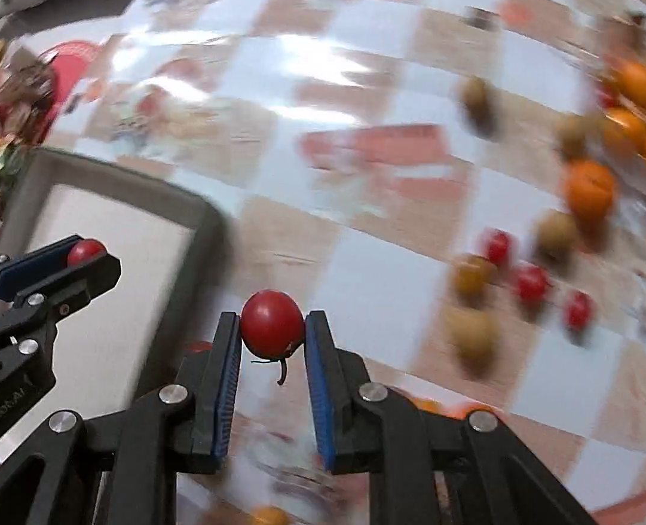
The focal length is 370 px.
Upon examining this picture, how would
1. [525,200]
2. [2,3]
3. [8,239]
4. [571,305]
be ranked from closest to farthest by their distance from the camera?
1. [571,305]
2. [525,200]
3. [8,239]
4. [2,3]

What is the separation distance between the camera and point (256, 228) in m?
0.226

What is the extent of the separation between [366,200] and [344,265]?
4.1 cm

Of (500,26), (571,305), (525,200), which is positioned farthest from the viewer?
(500,26)

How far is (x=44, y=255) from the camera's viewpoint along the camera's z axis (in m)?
0.142

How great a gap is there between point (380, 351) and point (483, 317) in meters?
0.060

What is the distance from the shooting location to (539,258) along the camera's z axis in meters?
0.189

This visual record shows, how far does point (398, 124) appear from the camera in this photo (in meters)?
0.219

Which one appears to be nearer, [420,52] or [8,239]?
[420,52]

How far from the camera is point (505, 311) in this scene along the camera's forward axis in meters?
0.188

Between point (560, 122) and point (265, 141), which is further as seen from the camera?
point (265, 141)

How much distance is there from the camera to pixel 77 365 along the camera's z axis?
22.8 cm

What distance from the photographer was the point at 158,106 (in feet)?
0.861

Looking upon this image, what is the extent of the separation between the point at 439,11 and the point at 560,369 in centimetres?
26.2

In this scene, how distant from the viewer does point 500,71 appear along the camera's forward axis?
21.1 centimetres

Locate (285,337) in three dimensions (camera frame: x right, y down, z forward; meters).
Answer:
(-0.012, 0.024, 0.115)

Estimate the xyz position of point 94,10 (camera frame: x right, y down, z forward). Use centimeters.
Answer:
(-103.7, -117.8, 116.6)

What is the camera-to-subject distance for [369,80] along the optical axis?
228 mm

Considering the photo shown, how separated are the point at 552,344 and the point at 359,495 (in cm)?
13.9

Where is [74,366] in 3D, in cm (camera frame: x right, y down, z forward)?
(-18.7, 8.5, 22.9)

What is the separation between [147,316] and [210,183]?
0.331 feet

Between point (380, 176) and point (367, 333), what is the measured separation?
9.2 cm

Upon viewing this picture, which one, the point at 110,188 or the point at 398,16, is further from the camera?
the point at 110,188
